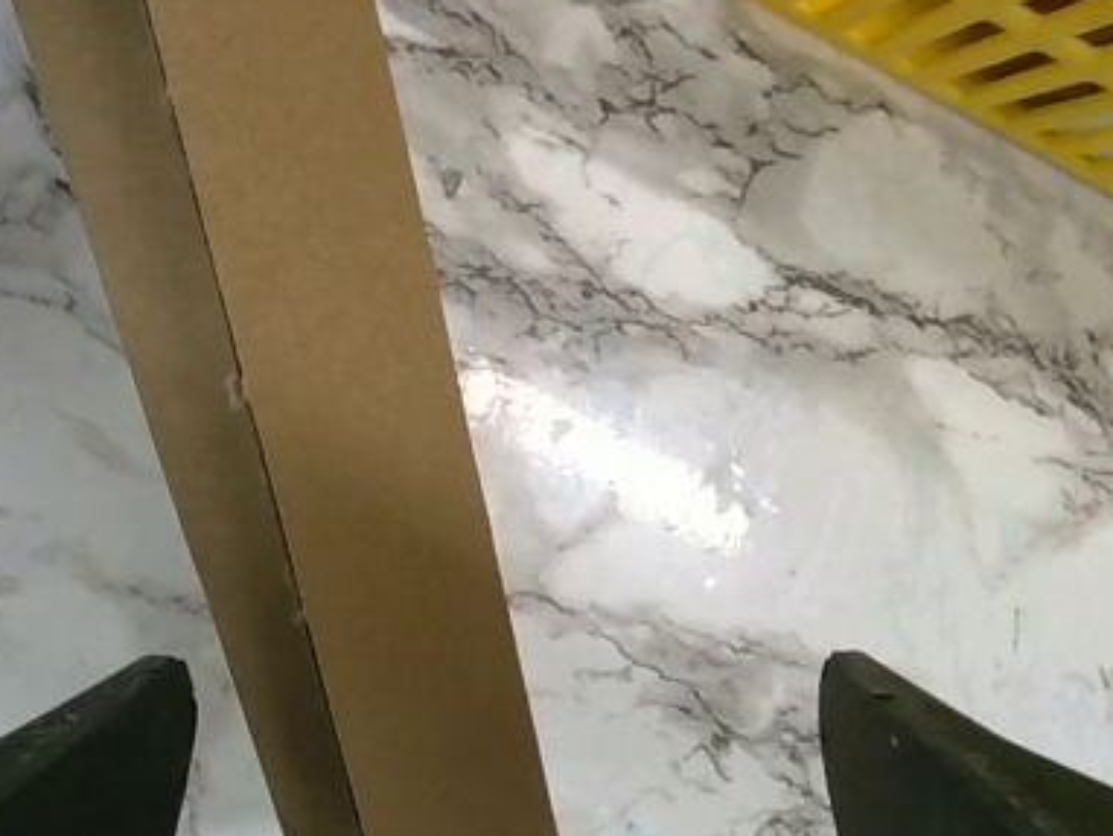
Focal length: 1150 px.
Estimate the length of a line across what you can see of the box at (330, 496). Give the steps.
Real size ≈ 3.5 cm
Edge pixels: (188, 541), (469, 453)
Apparent size = √((469 − 188)² + (541 − 453)²) = 294 px
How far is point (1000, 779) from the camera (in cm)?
9.8
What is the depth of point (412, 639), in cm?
13.5
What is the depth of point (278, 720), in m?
0.140
